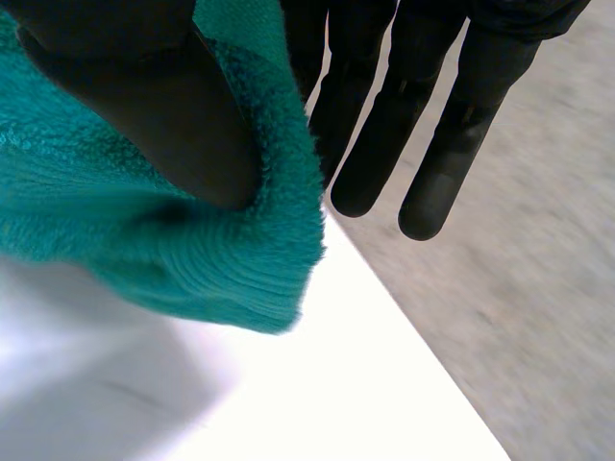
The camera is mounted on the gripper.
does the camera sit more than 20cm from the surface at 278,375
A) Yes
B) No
A) Yes
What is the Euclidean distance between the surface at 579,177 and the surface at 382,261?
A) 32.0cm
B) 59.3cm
A) 32.0cm
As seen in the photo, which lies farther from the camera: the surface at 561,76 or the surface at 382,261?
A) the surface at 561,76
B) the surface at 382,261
B) the surface at 382,261
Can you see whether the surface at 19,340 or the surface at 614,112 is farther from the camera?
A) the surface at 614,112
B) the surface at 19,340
A) the surface at 614,112
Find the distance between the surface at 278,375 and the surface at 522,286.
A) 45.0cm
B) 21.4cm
A) 45.0cm
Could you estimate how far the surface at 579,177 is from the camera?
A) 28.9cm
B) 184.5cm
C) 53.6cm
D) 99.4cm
C) 53.6cm
